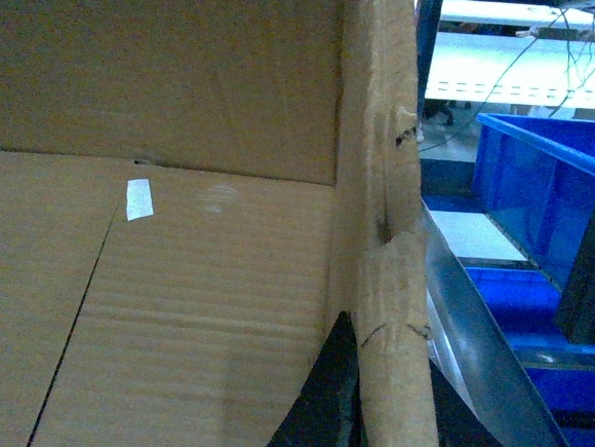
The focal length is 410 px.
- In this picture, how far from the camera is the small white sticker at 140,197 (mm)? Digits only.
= 279
